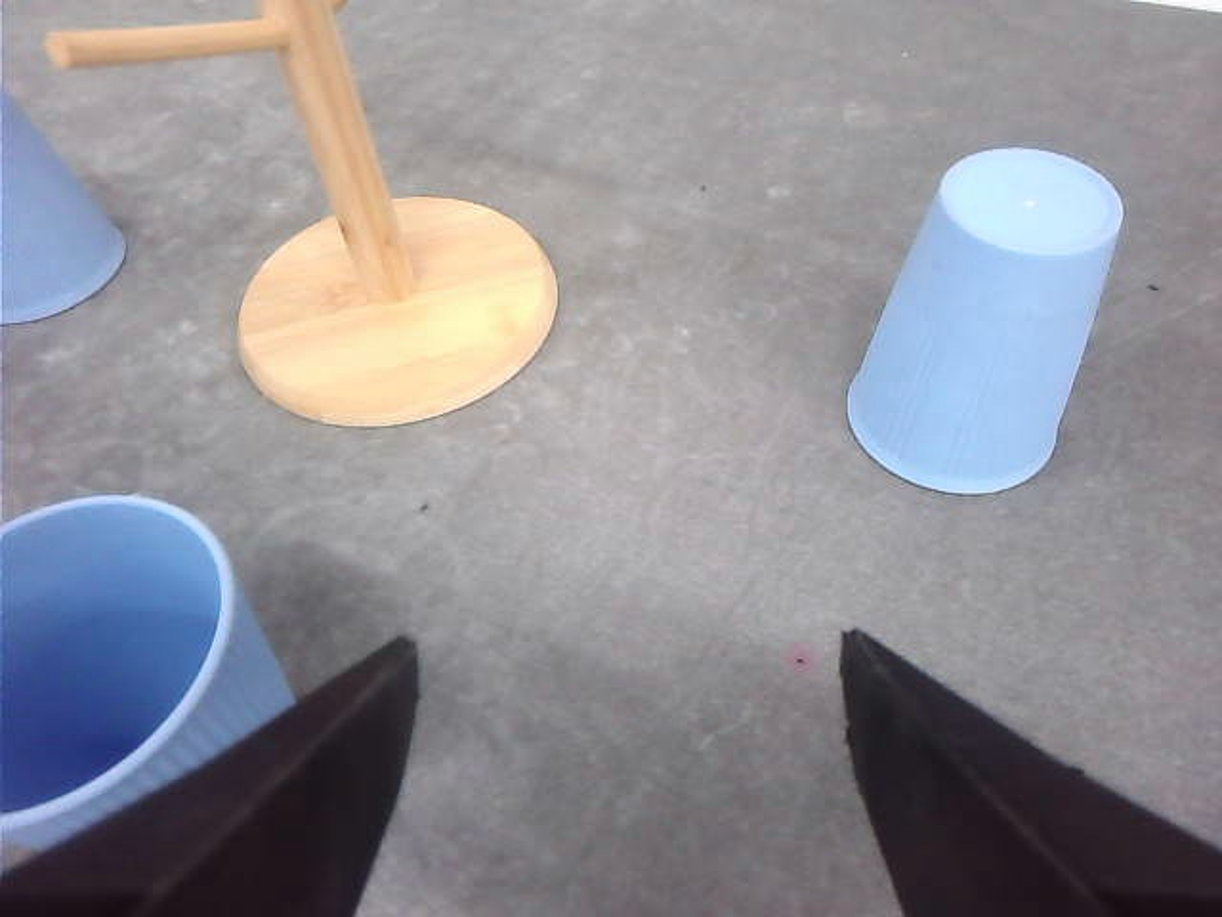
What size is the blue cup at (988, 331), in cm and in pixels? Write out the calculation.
Physical span ≈ 12.7 cm
Edges: (922, 486), (1064, 158)
Span in the image = √((1064 − 922)² + (486 − 158)²) = 357 px
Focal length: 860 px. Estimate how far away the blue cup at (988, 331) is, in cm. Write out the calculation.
Depth = focal length × physical span / span in the image = 860 × 12.7 / 357 = 30.6 cm
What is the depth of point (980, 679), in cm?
29.6
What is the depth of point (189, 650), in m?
0.265
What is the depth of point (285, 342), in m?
0.397
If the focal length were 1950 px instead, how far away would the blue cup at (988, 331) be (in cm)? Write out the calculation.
Depth = focal length × physical span / span in the image = 1950 × 12.7 / 357 = 69.4 cm
